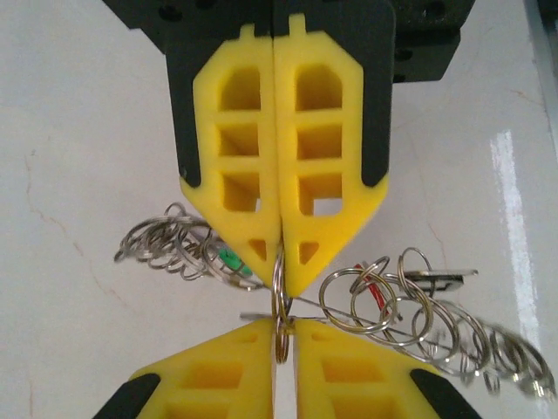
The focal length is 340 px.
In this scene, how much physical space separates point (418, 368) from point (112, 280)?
0.975 feet

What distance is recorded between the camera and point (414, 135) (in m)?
0.264

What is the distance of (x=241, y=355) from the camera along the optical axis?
71 mm

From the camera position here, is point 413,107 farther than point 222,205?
Yes

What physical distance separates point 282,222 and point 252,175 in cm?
1.4

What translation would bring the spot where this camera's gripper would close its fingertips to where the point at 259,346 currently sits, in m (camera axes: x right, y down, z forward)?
(-0.006, -0.005, -0.019)

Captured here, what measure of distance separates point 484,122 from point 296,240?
23.6 centimetres

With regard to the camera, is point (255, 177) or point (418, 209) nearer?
point (255, 177)

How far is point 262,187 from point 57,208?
33.6 centimetres

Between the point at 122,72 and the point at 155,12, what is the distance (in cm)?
31.9

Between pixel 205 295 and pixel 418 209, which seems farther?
pixel 205 295

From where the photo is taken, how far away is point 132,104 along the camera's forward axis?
1.144 feet

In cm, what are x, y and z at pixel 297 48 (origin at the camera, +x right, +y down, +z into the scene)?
(0.4, -3.5, 7.5)

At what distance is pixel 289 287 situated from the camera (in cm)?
8.7

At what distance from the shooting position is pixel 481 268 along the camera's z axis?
0.755 feet

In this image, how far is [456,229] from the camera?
24.0 centimetres

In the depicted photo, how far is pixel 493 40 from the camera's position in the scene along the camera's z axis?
266 millimetres

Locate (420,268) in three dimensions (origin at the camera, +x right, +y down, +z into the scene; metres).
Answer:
(0.099, 0.042, 0.239)

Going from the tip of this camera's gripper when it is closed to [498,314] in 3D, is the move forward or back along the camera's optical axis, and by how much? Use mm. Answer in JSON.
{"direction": "forward", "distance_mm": 128}

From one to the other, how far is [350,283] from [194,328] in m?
0.127

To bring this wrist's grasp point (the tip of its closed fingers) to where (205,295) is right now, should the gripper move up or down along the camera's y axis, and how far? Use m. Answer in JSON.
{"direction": "down", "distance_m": 0.035}

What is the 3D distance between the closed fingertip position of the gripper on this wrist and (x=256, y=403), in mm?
39

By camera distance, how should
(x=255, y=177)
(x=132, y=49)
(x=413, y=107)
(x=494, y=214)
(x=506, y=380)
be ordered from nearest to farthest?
(x=255, y=177), (x=506, y=380), (x=494, y=214), (x=413, y=107), (x=132, y=49)

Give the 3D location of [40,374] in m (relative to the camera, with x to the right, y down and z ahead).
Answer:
(-0.209, 0.145, 0.298)

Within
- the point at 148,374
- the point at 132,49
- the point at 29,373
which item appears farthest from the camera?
the point at 132,49

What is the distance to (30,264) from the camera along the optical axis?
13.04 inches

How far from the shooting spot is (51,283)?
31.9 cm
